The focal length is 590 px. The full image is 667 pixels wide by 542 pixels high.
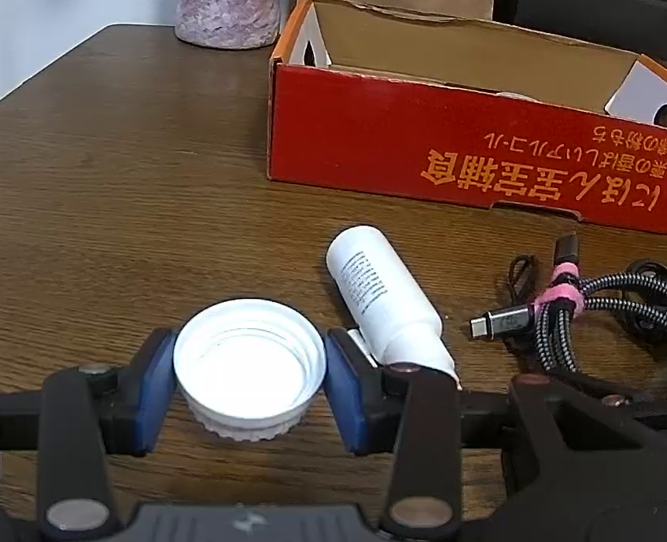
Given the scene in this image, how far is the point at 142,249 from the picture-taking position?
0.868ft

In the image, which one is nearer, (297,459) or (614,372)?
(297,459)

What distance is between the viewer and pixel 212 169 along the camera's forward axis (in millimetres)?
336

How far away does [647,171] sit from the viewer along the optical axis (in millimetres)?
315

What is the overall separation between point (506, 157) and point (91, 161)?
0.243m

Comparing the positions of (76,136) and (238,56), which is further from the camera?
(238,56)

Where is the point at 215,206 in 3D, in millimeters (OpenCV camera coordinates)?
(-62, -34, 303)

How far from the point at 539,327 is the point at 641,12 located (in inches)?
18.19

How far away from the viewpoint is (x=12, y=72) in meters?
0.664

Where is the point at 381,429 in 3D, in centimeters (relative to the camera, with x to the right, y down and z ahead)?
(0.9, 2.9, 10.6)

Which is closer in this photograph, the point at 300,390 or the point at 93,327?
the point at 300,390

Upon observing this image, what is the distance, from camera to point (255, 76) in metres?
0.483

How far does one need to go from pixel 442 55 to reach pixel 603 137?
0.779 feet

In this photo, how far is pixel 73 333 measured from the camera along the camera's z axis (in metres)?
0.214

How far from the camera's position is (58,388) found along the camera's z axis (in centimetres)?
9.1

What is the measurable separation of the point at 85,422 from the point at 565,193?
0.308 metres

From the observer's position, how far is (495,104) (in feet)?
0.964

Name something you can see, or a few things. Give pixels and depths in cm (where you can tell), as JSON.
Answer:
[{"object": "white screw cap", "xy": [248, 359], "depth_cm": 14.6}, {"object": "wooden table", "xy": [35, 225], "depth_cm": 26.6}, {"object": "cable", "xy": [625, 311]}, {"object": "white squeeze bottle", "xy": [381, 296], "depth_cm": 21.8}]
